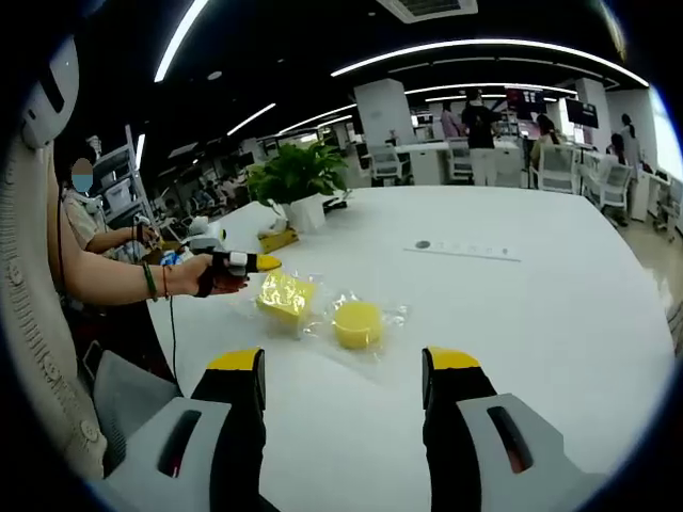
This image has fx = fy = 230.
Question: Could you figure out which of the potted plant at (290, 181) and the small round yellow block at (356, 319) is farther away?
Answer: The potted plant

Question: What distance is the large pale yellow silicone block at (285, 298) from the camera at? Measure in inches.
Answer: Roughly 15.6 in

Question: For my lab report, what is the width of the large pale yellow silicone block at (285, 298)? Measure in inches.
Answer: Roughly 3.8 in

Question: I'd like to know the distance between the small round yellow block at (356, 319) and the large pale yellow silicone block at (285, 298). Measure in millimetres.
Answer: Roughly 143 mm

